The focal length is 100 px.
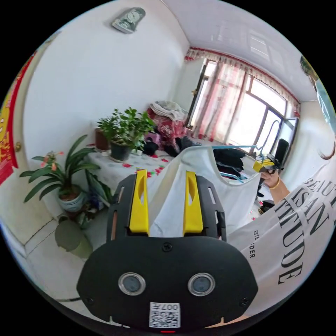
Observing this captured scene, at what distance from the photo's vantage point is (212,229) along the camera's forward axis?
60 millimetres

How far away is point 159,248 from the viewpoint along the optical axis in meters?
0.04

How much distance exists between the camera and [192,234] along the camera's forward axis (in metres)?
0.06

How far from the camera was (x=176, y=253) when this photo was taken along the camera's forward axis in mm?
43

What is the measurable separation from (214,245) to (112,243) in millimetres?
61

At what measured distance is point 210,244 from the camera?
4.6 centimetres

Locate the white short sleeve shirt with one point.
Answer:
[231,196]

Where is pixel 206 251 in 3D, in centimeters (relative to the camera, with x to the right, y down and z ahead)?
(2.1, 4.6, 4.3)

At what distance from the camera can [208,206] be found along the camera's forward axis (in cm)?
7.7

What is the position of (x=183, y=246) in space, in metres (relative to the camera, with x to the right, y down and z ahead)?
(0.008, 0.043, 0.046)

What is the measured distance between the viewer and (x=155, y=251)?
43 millimetres

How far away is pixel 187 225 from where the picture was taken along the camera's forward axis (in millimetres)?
64

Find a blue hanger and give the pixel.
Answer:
(234,147)
